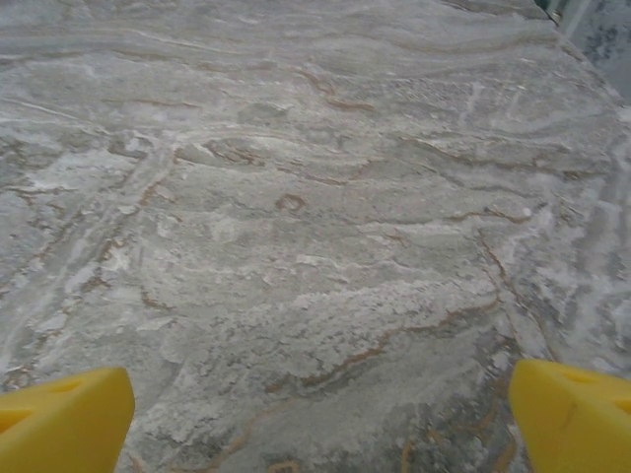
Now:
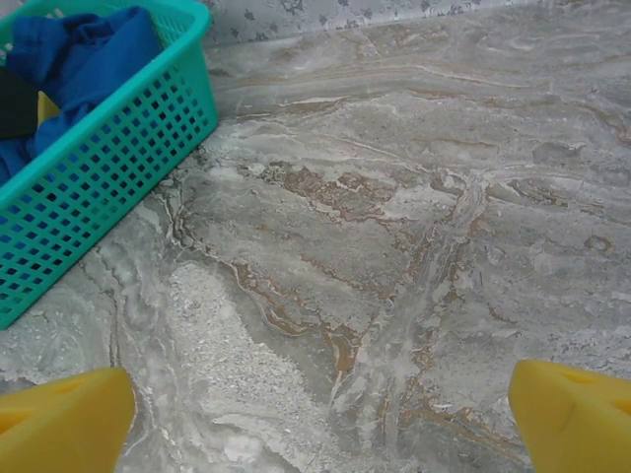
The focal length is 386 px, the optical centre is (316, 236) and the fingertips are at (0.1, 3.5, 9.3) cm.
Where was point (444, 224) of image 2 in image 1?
[111, 192]
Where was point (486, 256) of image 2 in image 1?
[155, 227]
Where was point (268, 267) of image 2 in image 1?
out of view
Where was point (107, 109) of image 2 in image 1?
out of view
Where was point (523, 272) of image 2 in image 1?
[197, 242]
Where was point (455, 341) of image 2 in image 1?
[80, 346]
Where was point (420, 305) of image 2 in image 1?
[42, 301]
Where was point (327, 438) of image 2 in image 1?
out of view
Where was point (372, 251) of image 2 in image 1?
out of view
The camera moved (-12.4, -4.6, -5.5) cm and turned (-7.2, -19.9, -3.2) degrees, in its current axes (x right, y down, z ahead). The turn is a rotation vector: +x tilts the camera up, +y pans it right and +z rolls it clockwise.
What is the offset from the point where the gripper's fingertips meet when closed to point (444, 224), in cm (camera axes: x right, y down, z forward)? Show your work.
In image 1: (111, 192)
Lens distortion: small
Without the rotation = (111, 192) rotated by (7.2, 19.9, 3.2) degrees = (262, 142)
Parallax in x = 262 - 444 = -182 px
Pixels from centre = 262 - 316 = -54 px
Depth = (focal length * move right - pixels from centre * move ahead) / parallax = (386 * (-12.4) - (-54) * (-5.5)) / (-182) = (-4786.4 - 297) / (-182) = -5083.4 / (-182) = 27.9 cm
Right of the camera = (x - centre x) * depth / focal length = (444 - 316) * 27.9 / 386 = 9.3 cm
Down from the camera = (y - centre y) * depth / focal length = (224 - 236) * 27.9 / 386 = -0.9 cm
Offset = (right, down, depth) - fingertips = (9.3, -0.9, 27.9) - (0.1, 3.5, 9.3) = (9.2, -4.4, 18.6) cm
Would closing now pinch that exact spot? no
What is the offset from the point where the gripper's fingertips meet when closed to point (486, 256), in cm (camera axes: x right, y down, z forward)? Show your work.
In image 1: (155, 227)
Lens distortion: small
Without the rotation = (155, 227) rotated by (7.2, 19.9, 3.2) degrees = (299, 175)
Parallax in x = 299 - 486 = -187 px
Pixels from centre = 299 - 316 = -17 px
Depth = (focal length * move right - pixels from centre * move ahead) / parallax = (386 * (-12.4) - (-17) * (-5.5)) / (-187) = (-4786.4 - 93.5) / (-187) = -4879.9 / (-187) = 26.1 cm
Right of the camera = (x - centre x) * depth / focal length = (486 - 316) * 26.1 / 386 = 11.5 cm
Down from the camera = (y - centre y) * depth / focal length = (256 - 236) * 26.1 / 386 = 1.4 cm
Offset = (right, down, depth) - fingertips = (11.5, 1.4, 26.1) - (0.1, 3.5, 9.3) = (11.4, -2.1, 16.8) cm
Would closing now pinch that exact spot? no
